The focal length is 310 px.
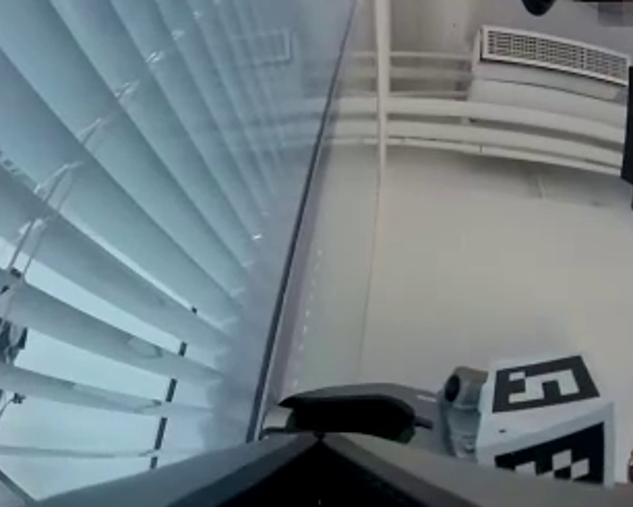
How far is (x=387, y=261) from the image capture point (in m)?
1.594

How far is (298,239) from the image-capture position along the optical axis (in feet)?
0.841

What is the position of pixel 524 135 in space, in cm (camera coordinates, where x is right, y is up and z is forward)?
(111.2, 64.3, 146.0)

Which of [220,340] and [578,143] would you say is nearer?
[220,340]

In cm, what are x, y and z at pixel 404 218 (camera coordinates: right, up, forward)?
(49.2, 19.9, 171.5)

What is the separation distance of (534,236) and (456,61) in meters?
1.096

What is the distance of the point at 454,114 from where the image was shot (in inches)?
56.26

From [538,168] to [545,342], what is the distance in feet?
3.904

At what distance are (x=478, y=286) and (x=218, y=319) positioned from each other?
5.115 feet

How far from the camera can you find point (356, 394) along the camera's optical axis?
0.208 metres

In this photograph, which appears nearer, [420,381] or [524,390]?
[524,390]

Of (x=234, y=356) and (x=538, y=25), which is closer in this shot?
(x=234, y=356)

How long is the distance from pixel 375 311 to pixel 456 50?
5.476 feet

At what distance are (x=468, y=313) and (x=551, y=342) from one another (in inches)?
17.94

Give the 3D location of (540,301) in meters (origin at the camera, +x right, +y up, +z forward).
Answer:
(1.154, -0.232, 1.400)

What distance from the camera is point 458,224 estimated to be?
1665 mm

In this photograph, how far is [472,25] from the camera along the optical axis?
1.530m

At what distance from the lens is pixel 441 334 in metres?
1.385

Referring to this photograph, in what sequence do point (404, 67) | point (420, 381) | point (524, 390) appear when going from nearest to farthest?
point (524, 390)
point (420, 381)
point (404, 67)

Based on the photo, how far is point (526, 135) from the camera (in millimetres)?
1458

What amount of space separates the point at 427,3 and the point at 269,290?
2.053 metres

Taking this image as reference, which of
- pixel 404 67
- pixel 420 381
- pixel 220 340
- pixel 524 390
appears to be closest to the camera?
pixel 524 390

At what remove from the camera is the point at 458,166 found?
187.6cm
